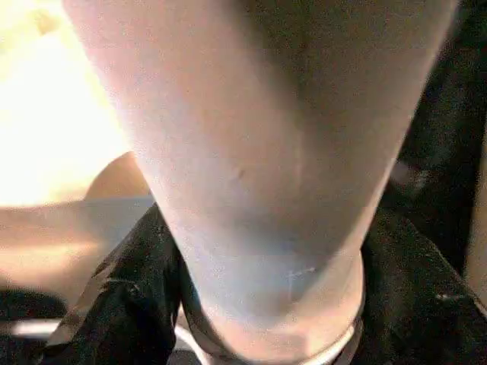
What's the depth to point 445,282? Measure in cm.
6.3cm

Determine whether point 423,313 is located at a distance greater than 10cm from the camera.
no

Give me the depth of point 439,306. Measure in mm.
60mm

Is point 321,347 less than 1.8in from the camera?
no

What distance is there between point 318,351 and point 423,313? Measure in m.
0.031m

